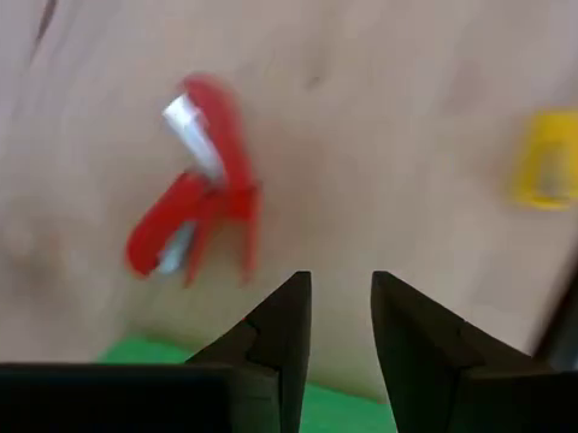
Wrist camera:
Compute the depth of the red staple remover at (x=200, y=181) in camera coordinates.
1) 0.293 metres
2) 0.577 metres
3) 1.139 metres
4) 0.148 metres
4
i need the depth for the surface at (x=449, y=230)
1) 0.169 metres
2) 0.112 metres
1
What's farther from the viewpoint: the surface at (x=491, y=360) or the surface at (x=230, y=283)?
1) the surface at (x=230, y=283)
2) the surface at (x=491, y=360)
1
If I'm looking through this camera, how far away is the surface at (x=270, y=154)?
1) 0.579 metres
2) 1.137 metres
3) 0.150 metres
4) 0.295 metres
3
From where this photo was taken, how far away is the surface at (x=87, y=140)?
1) 0.086 metres
2) 0.140 metres
2
camera to the surface at (x=429, y=277) distance pls
1) 0.844 metres
2) 0.497 metres
3) 0.292 metres
4) 0.172 metres
4
How much distance separates the camera from the surface at (x=401, y=196)?
1) 0.042 metres
2) 0.082 metres
3) 0.162 metres
3
How much distance lies between the surface at (x=230, y=283) and the red staple remover at (x=200, y=181), point to point?
1) 0.113 metres
2) 0.070 metres
3) 0.043 metres
3
